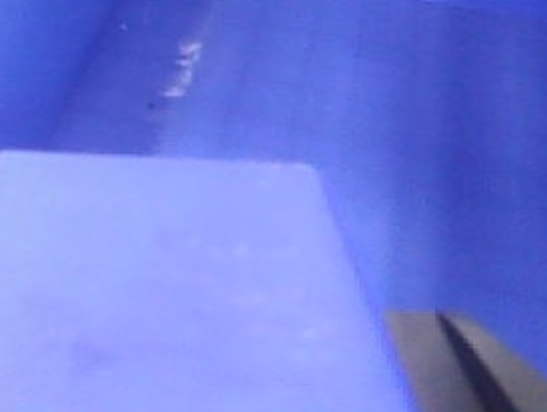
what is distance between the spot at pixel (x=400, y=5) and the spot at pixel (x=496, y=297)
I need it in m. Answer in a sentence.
The straight-line distance between the spot at pixel (x=400, y=5) and the spot at pixel (x=496, y=297) is 0.238 m.
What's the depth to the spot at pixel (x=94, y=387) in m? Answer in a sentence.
The distance from the camera to the spot at pixel (x=94, y=387) is 0.081 m.
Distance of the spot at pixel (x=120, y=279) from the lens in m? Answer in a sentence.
Seen from the camera, the spot at pixel (x=120, y=279) lies at a depth of 0.095 m.
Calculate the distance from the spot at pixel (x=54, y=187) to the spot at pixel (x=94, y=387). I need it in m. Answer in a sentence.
The spot at pixel (x=54, y=187) and the spot at pixel (x=94, y=387) are 0.034 m apart.
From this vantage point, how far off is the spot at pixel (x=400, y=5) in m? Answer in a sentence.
The photo places the spot at pixel (x=400, y=5) at a depth of 0.639 m.
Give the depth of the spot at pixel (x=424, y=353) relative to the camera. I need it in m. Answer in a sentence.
The camera is separated from the spot at pixel (x=424, y=353) by 0.110 m.
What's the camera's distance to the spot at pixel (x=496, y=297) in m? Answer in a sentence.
The camera depth at the spot at pixel (x=496, y=297) is 0.472 m.
